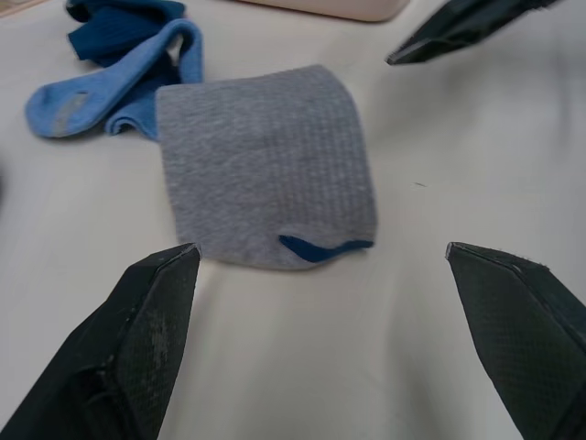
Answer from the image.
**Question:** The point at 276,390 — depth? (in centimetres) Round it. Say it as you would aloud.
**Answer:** Thirteen centimetres.

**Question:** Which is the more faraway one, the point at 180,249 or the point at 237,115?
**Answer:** The point at 237,115.

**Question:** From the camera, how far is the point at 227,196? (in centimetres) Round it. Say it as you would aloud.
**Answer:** Fifteen centimetres.

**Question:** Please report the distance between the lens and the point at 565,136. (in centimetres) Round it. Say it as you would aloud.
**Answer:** Twenty-two centimetres.

